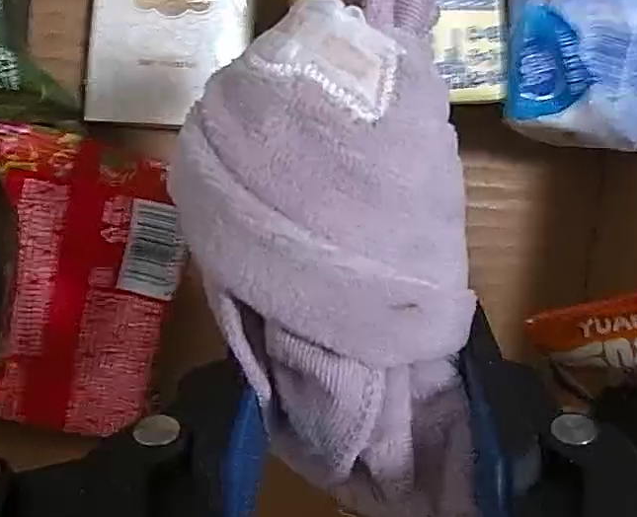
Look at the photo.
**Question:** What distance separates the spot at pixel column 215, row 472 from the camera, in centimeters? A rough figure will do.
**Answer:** 8

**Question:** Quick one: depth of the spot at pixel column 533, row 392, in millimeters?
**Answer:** 89

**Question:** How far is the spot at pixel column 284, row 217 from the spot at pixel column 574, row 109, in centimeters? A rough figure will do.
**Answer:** 12

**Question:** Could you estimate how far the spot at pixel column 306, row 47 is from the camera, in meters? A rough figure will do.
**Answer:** 0.08

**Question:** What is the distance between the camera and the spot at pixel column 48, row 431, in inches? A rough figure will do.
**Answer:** 8

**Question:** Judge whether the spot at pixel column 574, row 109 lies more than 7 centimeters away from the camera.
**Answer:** yep

